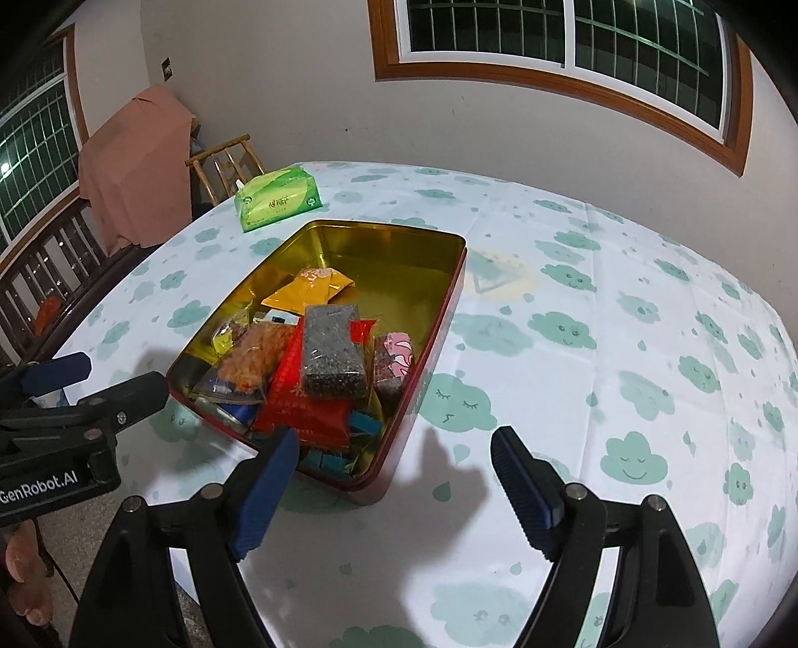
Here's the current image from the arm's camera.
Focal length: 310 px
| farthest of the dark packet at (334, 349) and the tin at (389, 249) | The tin |
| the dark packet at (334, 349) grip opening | 4 cm |
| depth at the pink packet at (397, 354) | 20 cm |
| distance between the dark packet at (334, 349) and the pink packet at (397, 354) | 5 cm |
